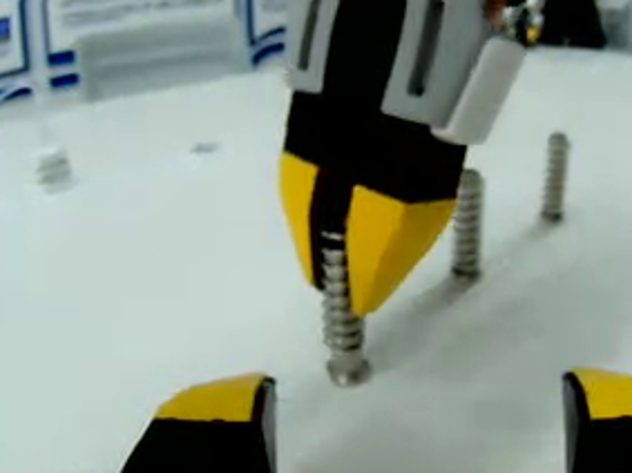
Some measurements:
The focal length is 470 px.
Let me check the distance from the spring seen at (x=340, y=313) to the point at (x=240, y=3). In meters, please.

Somewhere around 2.245 m.

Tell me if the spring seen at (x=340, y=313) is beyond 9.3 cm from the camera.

Yes

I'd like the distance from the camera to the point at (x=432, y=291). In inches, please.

Roughly 9.1 in from the viewpoint.

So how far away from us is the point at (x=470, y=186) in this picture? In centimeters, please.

I'd estimate 21.3 cm.

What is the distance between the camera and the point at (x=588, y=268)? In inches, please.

Roughly 8.9 in.

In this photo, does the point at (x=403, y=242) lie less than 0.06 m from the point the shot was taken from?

No

